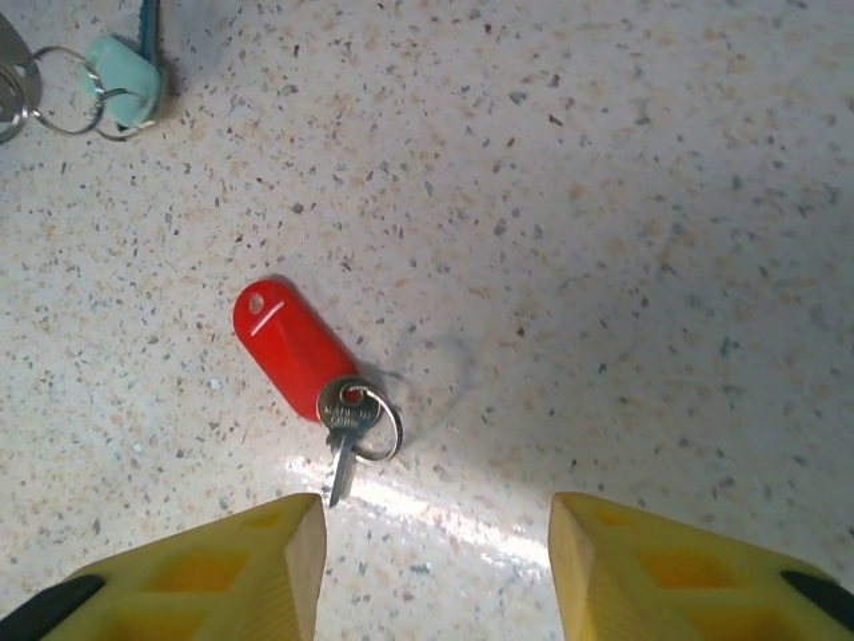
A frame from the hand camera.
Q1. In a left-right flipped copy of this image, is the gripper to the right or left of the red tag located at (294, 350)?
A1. left

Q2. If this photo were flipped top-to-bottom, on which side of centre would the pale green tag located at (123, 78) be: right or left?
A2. left

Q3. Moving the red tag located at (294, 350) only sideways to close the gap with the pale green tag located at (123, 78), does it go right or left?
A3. left

